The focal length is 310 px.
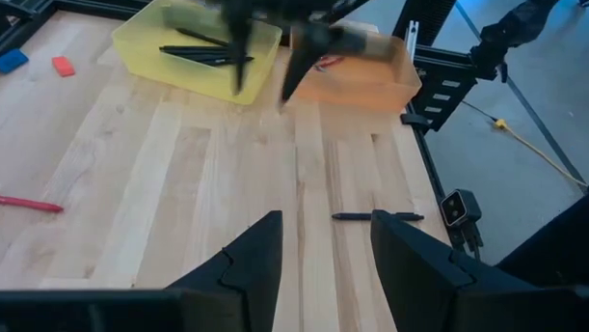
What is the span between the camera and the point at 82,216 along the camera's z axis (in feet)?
1.27

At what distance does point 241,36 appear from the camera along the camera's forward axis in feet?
0.99

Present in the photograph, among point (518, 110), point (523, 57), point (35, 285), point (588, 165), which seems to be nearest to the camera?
point (35, 285)

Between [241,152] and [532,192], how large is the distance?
1.97 meters

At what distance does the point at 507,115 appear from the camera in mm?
2229

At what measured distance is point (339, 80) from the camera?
0.58m

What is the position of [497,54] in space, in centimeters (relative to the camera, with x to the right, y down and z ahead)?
(48.7, -26.7, 73.6)

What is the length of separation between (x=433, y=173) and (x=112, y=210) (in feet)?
1.63

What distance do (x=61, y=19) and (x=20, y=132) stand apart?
30.9cm

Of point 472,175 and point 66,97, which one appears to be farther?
point 472,175

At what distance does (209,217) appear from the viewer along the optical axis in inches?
16.38

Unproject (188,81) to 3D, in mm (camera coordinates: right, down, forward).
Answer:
(-184, -147, 547)

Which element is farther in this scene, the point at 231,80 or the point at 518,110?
the point at 518,110

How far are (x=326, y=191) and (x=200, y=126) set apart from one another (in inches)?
9.02

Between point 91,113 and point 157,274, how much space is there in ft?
0.96

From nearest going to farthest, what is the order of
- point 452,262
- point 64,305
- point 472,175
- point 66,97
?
1. point 64,305
2. point 452,262
3. point 66,97
4. point 472,175

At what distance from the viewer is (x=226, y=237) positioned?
0.40 metres

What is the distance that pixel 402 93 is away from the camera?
0.60 metres

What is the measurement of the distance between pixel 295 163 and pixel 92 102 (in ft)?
1.12

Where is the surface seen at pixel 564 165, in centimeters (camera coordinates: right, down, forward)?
(176.4, -0.4, 198.4)

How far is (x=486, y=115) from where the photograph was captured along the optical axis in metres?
2.18

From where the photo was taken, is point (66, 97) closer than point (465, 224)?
No

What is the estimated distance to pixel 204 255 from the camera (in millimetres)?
383
